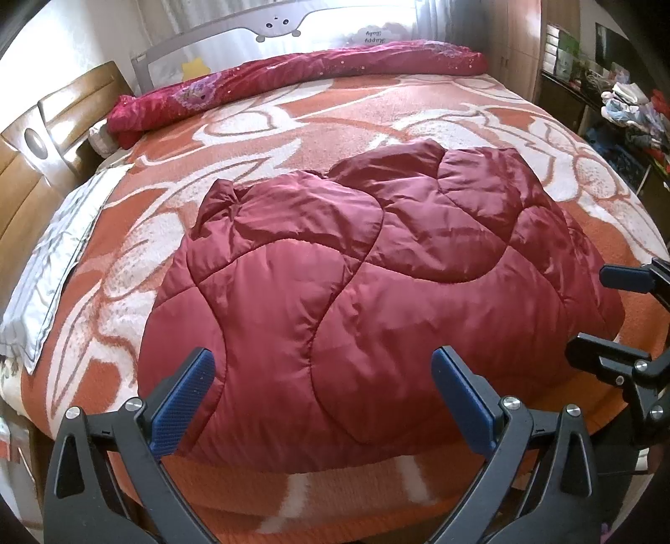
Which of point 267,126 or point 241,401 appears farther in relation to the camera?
point 267,126

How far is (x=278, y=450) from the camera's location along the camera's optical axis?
13.3 centimetres

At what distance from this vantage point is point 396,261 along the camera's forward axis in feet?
0.599

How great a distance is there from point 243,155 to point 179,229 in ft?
0.745

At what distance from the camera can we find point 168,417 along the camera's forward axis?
65mm

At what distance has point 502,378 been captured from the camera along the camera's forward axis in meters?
0.131

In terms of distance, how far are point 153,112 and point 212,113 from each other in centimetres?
30.9

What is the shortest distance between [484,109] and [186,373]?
2.899 feet

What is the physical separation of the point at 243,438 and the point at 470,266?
0.195 meters

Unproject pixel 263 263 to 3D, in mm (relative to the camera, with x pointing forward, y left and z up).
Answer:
(206, 48, 9)

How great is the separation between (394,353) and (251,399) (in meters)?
0.091

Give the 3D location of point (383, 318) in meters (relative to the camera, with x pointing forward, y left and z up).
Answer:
(0.157, -0.038, -0.028)

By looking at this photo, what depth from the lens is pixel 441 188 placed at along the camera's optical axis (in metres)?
0.228

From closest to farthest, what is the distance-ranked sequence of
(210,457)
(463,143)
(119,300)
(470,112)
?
(210,457), (119,300), (463,143), (470,112)

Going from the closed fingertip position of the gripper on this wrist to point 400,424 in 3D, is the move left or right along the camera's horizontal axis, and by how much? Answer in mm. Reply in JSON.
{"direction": "right", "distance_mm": 47}

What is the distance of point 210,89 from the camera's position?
2.527 ft

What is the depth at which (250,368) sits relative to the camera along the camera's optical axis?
15.2cm

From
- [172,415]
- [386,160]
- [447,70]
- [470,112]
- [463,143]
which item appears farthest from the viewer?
[447,70]

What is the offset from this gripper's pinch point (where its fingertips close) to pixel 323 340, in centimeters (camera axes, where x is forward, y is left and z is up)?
(2.8, -0.1, -0.7)

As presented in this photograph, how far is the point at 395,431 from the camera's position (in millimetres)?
134

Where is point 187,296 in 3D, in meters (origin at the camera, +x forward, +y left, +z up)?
(0.200, 0.116, -0.019)

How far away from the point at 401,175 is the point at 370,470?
29.7 centimetres

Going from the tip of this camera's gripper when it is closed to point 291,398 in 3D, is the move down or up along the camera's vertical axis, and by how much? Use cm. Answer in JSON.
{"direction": "down", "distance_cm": 3.8}

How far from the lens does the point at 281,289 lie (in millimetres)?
184

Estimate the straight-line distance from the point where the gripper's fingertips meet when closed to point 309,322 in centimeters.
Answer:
3.7

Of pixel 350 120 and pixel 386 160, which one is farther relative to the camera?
pixel 350 120

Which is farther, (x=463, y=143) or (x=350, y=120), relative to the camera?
(x=350, y=120)
